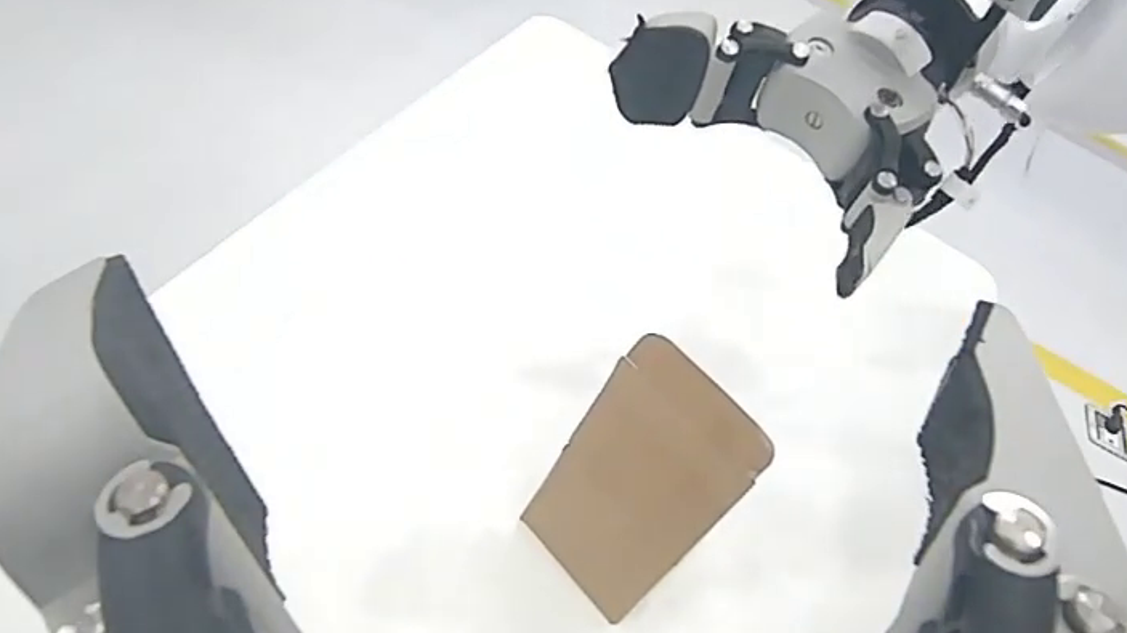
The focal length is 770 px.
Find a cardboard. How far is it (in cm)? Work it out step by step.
Position in the image: (667, 455)
Edge pixels: (580, 422), (700, 539)
Size in pixels = sqrt((700 - 580)^2 + (539 - 422)^2) = 168 px
Actual size: about 7.9 cm
Distance from the camera = focal length * actual size / size in pixels = 770 * 7.9 / 168 = 36.2 cm
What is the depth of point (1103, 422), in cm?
173.0
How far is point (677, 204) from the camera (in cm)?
71.5
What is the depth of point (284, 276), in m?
0.51
